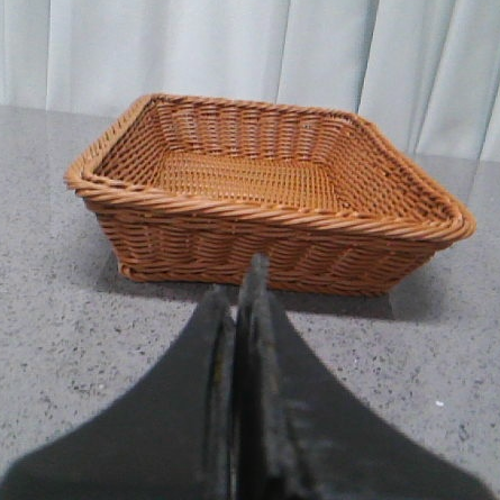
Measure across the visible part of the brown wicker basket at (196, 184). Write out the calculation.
Physical size ≈ 23.8 cm
Edge pixels: (66, 181), (464, 208)
Apparent size = sqrt((464 - 66)^2 + (208 - 181)^2) = 399 px
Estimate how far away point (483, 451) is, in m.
0.24
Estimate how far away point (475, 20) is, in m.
0.74
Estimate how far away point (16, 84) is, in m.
0.76
